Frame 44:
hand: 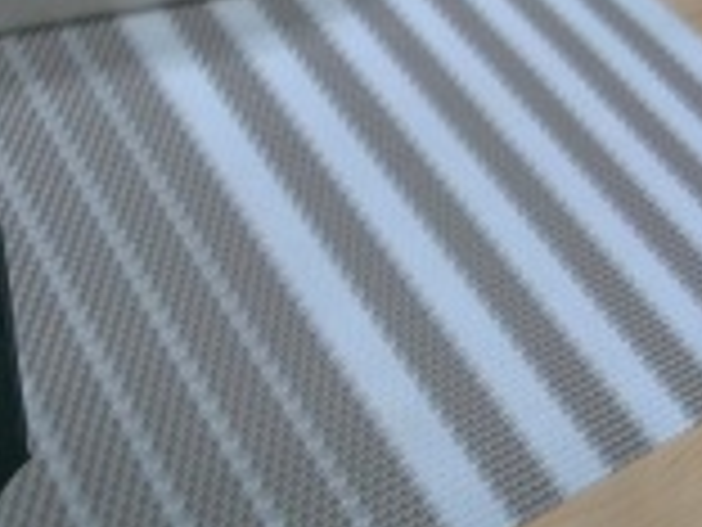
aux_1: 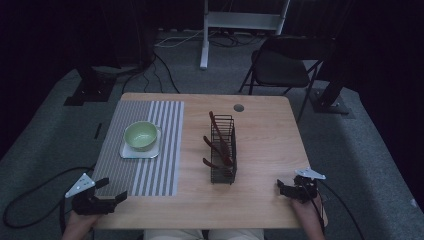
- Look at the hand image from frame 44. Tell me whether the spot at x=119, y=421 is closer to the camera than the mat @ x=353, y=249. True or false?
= True
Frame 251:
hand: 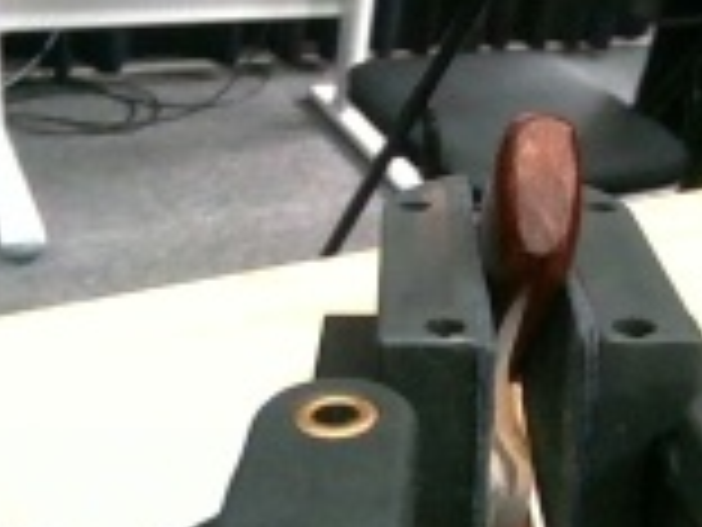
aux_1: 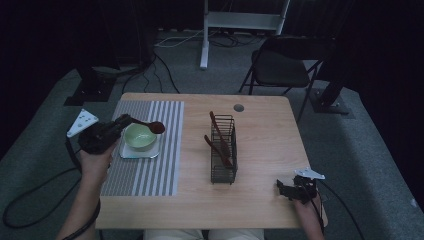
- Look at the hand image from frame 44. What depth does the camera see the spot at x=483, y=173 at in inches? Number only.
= 8.5
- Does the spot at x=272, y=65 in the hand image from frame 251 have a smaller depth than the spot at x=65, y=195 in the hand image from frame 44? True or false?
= False
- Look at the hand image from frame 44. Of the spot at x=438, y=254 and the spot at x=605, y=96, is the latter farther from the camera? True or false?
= True
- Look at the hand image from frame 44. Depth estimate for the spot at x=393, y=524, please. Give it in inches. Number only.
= 6.3
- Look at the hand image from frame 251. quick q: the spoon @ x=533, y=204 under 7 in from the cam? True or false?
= True
